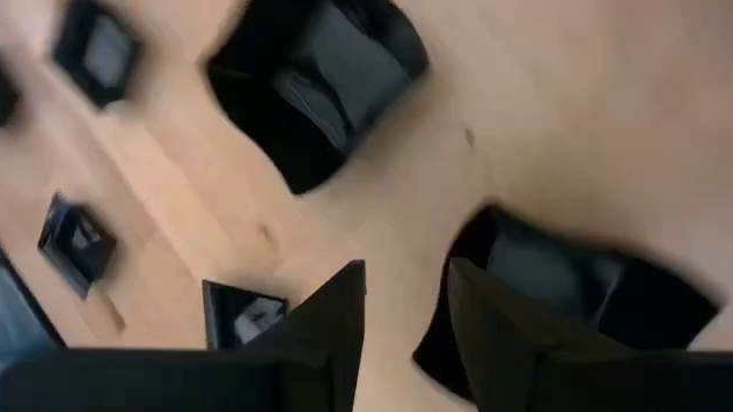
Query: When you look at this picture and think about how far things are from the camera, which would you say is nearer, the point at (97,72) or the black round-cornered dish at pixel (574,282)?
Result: black round-cornered dish at pixel (574,282)
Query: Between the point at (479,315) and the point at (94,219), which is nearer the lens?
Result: point at (479,315)
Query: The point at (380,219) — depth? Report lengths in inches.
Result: 7.7
